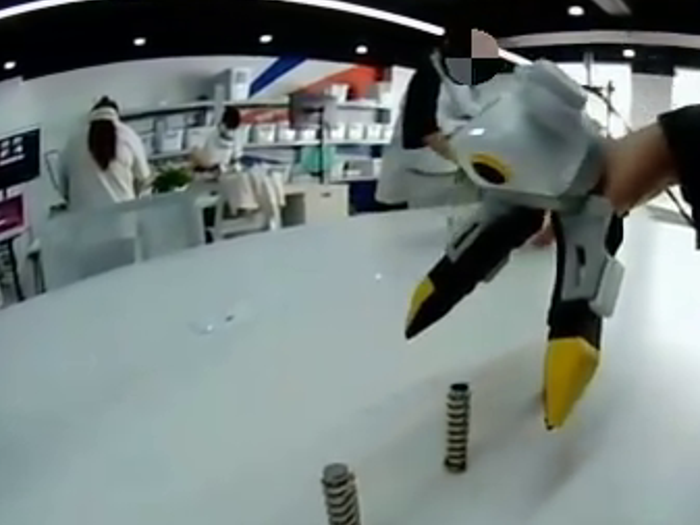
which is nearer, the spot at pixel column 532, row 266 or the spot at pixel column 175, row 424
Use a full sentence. Comparing the spot at pixel column 532, row 266 with the spot at pixel column 175, row 424, the nearer to the camera is the spot at pixel column 175, row 424.
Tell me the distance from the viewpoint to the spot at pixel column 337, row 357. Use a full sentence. Seen from the camera, the spot at pixel column 337, row 357 lies at a depth of 42 cm.
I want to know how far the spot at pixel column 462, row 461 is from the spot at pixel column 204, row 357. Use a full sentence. The spot at pixel column 204, row 357 lies at a distance from the spot at pixel column 462, row 461 of about 30 cm.
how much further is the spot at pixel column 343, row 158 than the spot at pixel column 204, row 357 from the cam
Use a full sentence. Seen from the camera, the spot at pixel column 343, row 158 lies further off than the spot at pixel column 204, row 357 by about 370 cm.
